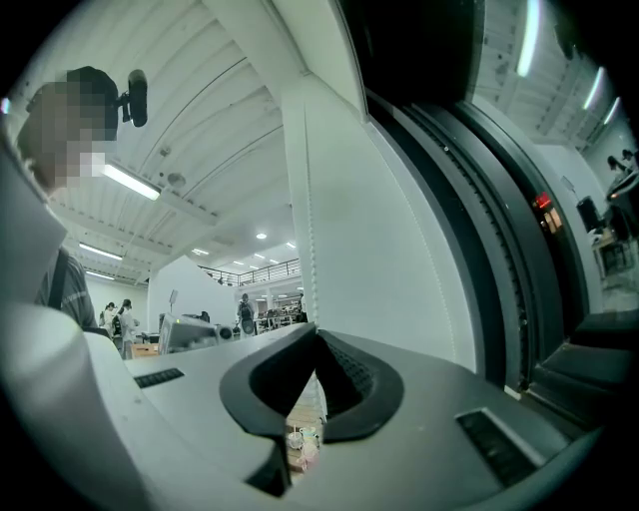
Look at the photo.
In the real scene, point (395, 197) and point (192, 296) are separated by 5.25 metres, point to point.
Ranking point (274, 167) and point (192, 296) by depth, the farther comes out as point (192, 296).
Point (366, 286) lies at roughly 0.21 metres from the camera.
